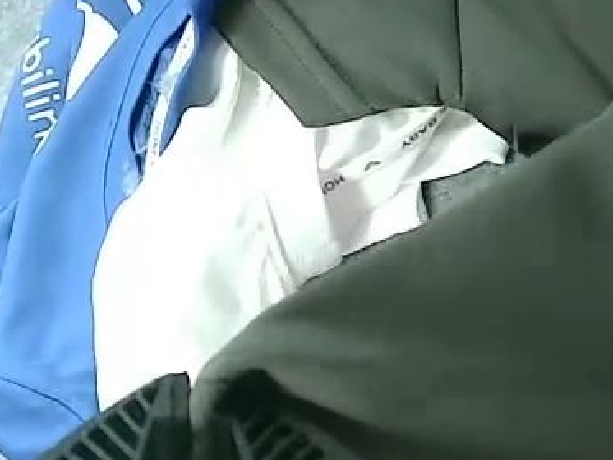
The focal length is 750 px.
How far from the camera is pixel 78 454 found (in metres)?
0.103

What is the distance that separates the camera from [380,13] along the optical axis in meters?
0.229

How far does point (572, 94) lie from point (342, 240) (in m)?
0.071

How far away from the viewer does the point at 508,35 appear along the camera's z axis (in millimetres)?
212

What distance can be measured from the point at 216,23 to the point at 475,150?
3.70 inches

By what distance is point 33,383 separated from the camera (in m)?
0.258

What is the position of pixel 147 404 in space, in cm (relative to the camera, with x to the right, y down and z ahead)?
(-2.5, 2.8, 11.7)

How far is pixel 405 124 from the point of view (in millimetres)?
223

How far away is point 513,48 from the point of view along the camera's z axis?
0.694ft

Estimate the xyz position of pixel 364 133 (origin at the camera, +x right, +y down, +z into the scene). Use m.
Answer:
(0.017, -0.028, 0.225)

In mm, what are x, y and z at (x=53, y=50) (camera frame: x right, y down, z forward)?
(-113, -81, 328)

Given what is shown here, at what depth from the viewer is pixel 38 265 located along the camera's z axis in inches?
10.49

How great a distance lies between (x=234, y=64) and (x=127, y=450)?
0.164m

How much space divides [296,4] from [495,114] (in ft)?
0.238

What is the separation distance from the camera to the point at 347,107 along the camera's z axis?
0.740 ft

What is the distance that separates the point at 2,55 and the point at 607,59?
1.080 ft

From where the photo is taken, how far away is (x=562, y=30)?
0.678ft

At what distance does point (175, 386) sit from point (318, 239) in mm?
97
